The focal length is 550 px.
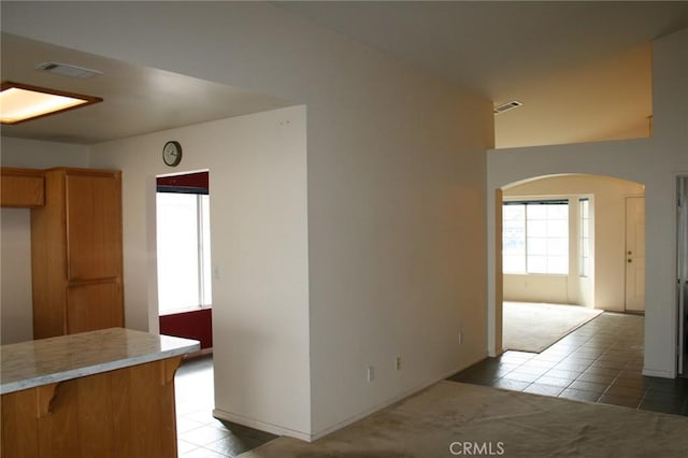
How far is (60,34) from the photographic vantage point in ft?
8.23

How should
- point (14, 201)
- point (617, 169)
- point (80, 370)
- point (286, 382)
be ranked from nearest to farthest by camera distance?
point (80, 370) < point (286, 382) < point (14, 201) < point (617, 169)

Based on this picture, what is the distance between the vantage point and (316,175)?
390 centimetres

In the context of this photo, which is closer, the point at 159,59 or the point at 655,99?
the point at 159,59

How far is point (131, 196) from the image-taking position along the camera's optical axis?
523cm

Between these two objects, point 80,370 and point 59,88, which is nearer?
point 80,370

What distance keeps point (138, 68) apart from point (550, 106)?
5997 millimetres

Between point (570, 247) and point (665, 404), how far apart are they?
6218 mm

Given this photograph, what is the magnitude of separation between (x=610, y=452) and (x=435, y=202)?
2.61m

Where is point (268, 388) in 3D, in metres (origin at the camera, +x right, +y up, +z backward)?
(-0.56, -1.18, -4.08)

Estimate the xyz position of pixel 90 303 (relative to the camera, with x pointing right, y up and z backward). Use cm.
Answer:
(-231, -68, -503)

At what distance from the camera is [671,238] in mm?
5465

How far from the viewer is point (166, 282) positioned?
21.2 ft

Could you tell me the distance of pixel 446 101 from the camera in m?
5.66

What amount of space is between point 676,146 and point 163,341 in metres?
5.09

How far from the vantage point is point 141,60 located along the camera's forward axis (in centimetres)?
285

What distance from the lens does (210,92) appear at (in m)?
3.46

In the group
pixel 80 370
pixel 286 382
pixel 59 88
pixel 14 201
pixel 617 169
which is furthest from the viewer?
pixel 617 169

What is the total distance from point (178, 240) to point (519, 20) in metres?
4.44

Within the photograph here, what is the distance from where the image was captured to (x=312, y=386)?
386 cm

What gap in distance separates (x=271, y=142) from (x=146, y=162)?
164 centimetres

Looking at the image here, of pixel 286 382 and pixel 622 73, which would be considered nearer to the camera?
pixel 286 382

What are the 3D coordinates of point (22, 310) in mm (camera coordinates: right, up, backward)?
(-2965, -747, -5070)
